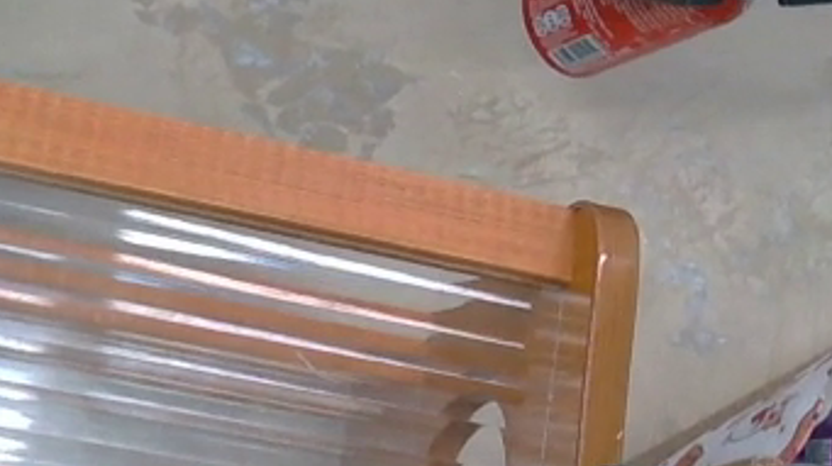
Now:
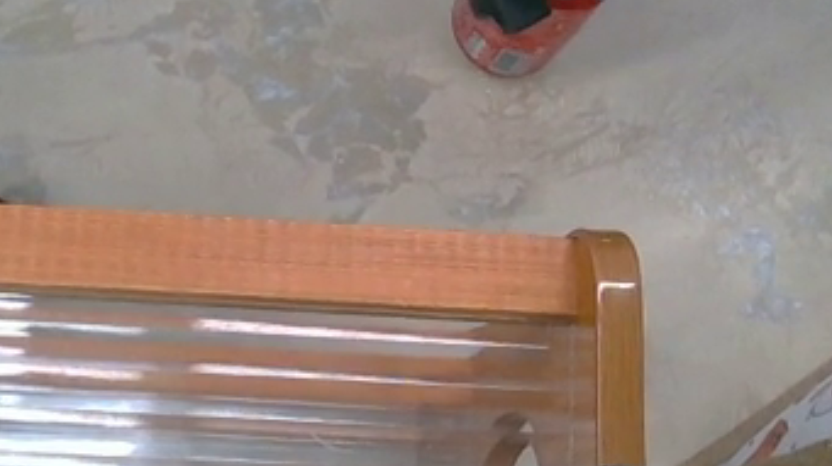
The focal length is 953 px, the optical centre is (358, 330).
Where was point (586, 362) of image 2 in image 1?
[575, 325]
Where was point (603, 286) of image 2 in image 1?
[604, 256]
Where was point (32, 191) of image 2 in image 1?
out of view
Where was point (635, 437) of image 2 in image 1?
[620, 401]
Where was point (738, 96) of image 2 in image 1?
[691, 136]
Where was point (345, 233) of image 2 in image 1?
[360, 169]
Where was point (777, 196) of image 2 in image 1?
[715, 235]
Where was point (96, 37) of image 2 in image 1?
out of view
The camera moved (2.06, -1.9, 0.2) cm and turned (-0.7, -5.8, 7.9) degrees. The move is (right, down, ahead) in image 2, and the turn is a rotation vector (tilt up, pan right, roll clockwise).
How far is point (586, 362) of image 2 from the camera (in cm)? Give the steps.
Same point in image 1: (575, 325)
Lens distortion: small
Corrected for the turn = (575, 325) rotated by (0.7, 5.8, -7.9) degrees = (675, 276)
Parallax in x = 675 − 586 = 89 px
Pixels from centre = 675 − 358 = 317 px
Depth = (focal length × move right − pixels from centre × move ahead) ÷ parallax = (953 × 2.06 − 317 × 0.2) ÷ 89 = (1963.18 − 63.4) ÷ 89 = 1899.78 ÷ 89 = 21.3 cm
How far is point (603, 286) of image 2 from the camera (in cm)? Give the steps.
Same point in image 1: (604, 256)
Lens distortion: small
Corrected for the turn = (604, 256) rotated by (0.7, 5.8, -7.9) degrees = (696, 201)
Parallax in x = 696 − 603 = 93 px
Pixels from centre = 696 − 358 = 338 px
Depth = (focal length × move right − pixels from centre × move ahead) ÷ parallax = (953 × 2.06 − 338 × 0.2) ÷ 93 = (1963.18 − 67.6) ÷ 93 = 1895.58 ÷ 93 = 20.4 cm
